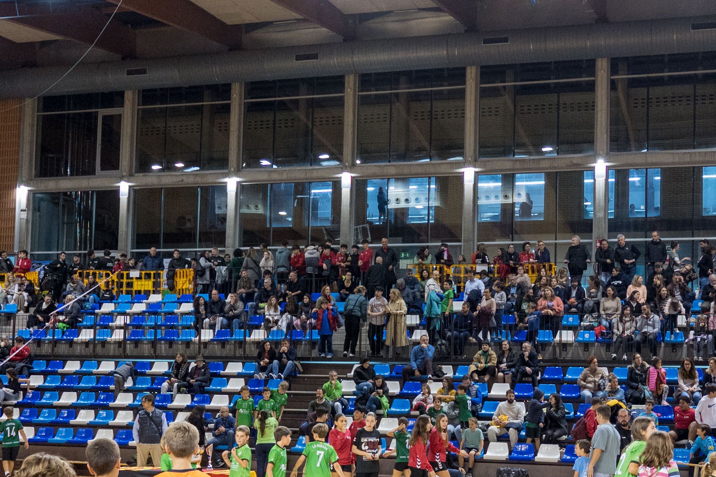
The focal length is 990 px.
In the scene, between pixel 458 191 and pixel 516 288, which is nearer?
pixel 516 288

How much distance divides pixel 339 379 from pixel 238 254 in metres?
7.09

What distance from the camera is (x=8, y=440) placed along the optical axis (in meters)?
19.7

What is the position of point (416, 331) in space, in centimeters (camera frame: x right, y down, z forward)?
(135, 214, 2240)

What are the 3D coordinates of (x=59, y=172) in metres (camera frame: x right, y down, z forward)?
(-9.32, -2.00, 31.68)

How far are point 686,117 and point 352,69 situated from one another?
30.5 feet

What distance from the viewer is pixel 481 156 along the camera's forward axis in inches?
1119

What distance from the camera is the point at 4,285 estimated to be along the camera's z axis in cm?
2804

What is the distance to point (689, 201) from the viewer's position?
26639 millimetres

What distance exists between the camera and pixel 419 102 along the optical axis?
1147 inches

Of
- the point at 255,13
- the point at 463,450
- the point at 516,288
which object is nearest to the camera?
the point at 463,450

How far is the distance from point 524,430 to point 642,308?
13.7 ft

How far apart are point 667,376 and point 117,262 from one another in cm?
1679

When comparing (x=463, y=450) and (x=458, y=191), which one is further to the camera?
(x=458, y=191)

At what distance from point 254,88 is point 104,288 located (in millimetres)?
7500

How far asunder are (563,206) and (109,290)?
13.1m

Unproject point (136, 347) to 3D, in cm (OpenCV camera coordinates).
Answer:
(-554, 275, 2479)

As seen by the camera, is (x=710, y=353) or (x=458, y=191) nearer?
(x=710, y=353)

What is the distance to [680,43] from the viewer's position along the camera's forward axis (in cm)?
2573

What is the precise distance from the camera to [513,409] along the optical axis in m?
18.8

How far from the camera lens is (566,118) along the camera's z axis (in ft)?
91.4

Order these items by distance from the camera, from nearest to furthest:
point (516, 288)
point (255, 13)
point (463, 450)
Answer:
point (463, 450)
point (516, 288)
point (255, 13)

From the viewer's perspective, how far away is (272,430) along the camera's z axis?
15586 millimetres
